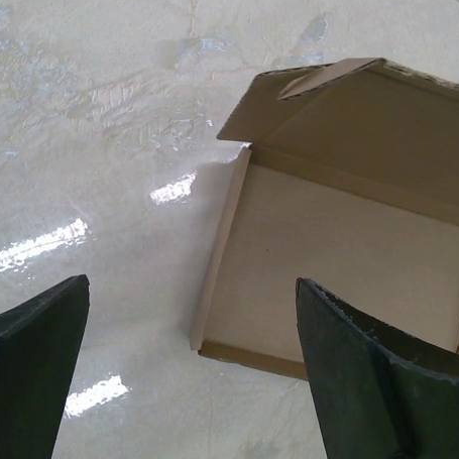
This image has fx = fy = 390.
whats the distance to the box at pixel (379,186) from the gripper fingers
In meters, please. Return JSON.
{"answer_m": 0.178}
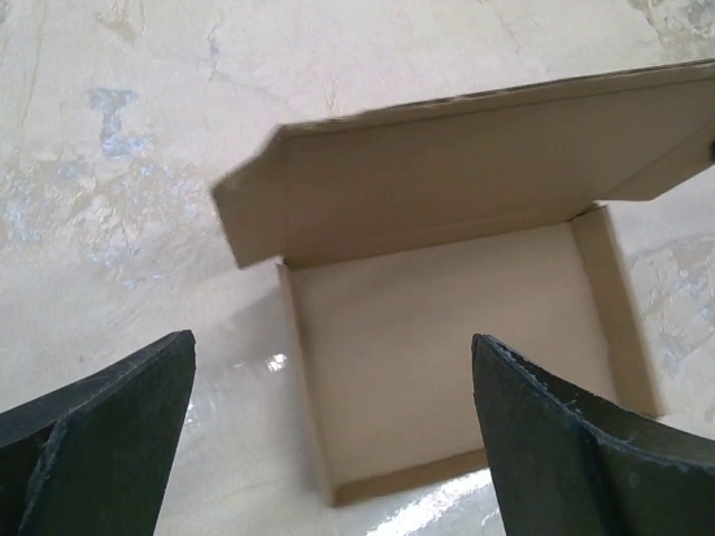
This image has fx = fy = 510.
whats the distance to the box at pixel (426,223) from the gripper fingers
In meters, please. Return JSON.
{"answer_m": 0.142}
